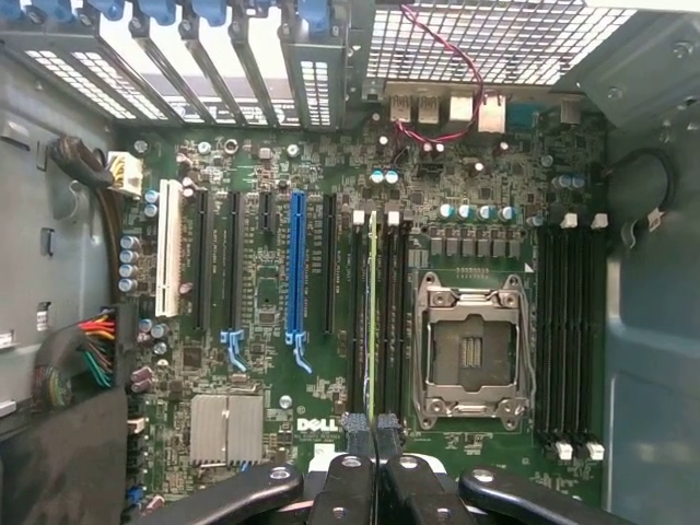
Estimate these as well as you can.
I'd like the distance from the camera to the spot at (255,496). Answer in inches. 3.2 in.
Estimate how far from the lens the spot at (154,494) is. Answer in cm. 27.9 cm.
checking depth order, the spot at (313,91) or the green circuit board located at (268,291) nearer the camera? The spot at (313,91).
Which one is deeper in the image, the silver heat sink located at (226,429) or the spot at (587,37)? The silver heat sink located at (226,429).
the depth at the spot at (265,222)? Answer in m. 0.280 m.
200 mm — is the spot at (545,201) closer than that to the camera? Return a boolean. False
